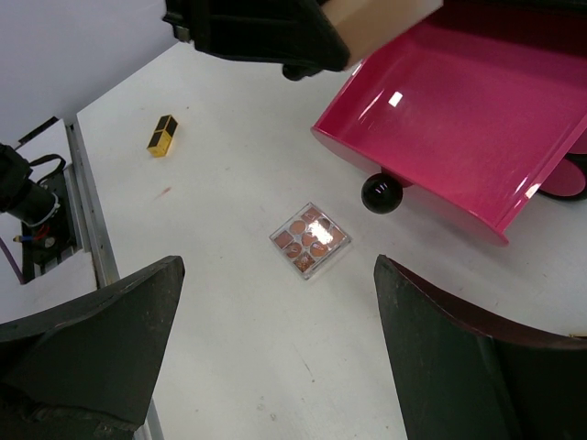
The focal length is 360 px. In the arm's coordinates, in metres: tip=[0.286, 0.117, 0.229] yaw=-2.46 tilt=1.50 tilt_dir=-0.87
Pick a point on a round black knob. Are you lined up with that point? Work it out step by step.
Round black knob: pixel (382, 194)
Going straight down, the gripper lands at: (362, 375)
Gap right in the picture ≈ 0.045 m
Gap up in the picture ≈ 0.096 m
Picture right, in the arm's axes = (cos(yaw), sin(yaw)) = (cos(-2.46), sin(-2.46)) = (-0.777, -0.630)
Picture up, in the arm's axes = (-sin(yaw), cos(yaw)) = (0.630, -0.777)
Move = gap right × picture right + gap up × picture up = 0.045 × (-0.777, -0.630) + 0.096 × (0.630, -0.777) = (0.026, -0.103) m
New position = tip + move = (0.286, 0.117) + (0.026, -0.103) = (0.312, 0.014) m
Length of the move = √(0.026² + (-0.103)²) = 0.106 m
Lined up (within 0.02 m)? 0.106 ≥ 0.02, so no
